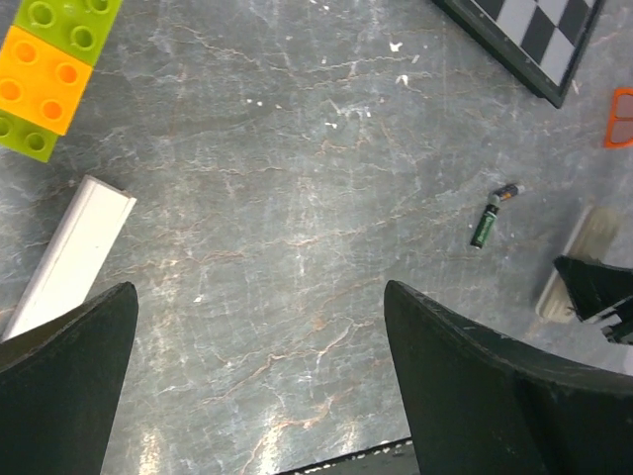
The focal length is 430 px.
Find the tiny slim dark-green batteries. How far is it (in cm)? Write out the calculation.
Pixel: (487, 226)
Endpoints: (475, 247), (494, 206)
Span in pixels = √((494 − 475)² + (247 − 206)²) = 45 px
True span ≈ 4.2 cm
Depth = focal length × true span / span in pixels = 430 × 4.2 / 45 = 40.1 cm
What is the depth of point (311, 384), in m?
0.350
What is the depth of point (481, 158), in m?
0.383
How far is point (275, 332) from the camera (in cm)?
31.9
